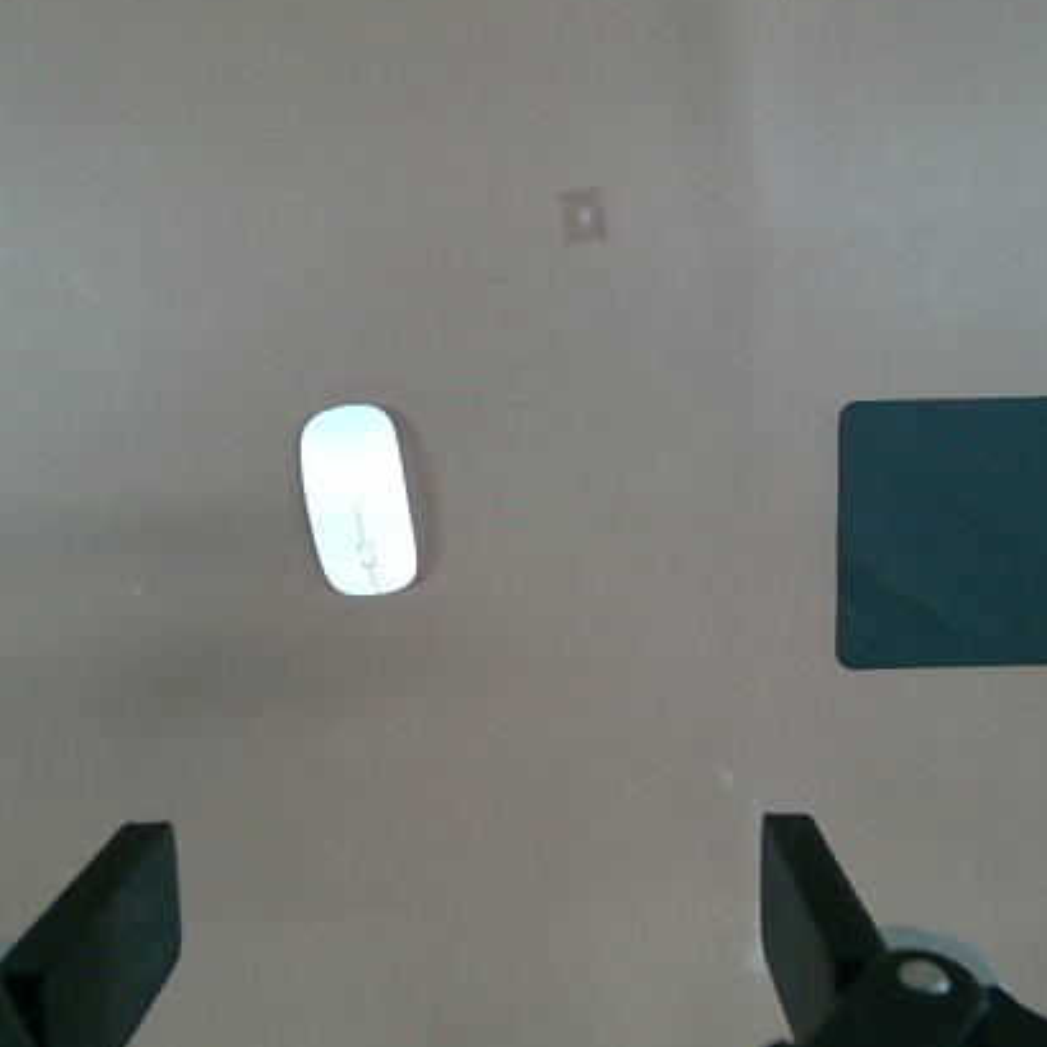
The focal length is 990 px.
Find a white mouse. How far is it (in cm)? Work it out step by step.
Pixel: (356, 491)
Edge pixels: (342, 408), (372, 594)
Size in pixels = √((372 − 342)² + (594 − 408)²) = 188 px
Actual size ≈ 11.2 cm
Distance from the camera = focal length × actual size ÷ size in pixels = 990 × 11.2 ÷ 188 = 59.0 cm
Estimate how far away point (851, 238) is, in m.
0.564
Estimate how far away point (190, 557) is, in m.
0.588
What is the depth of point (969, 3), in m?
0.546
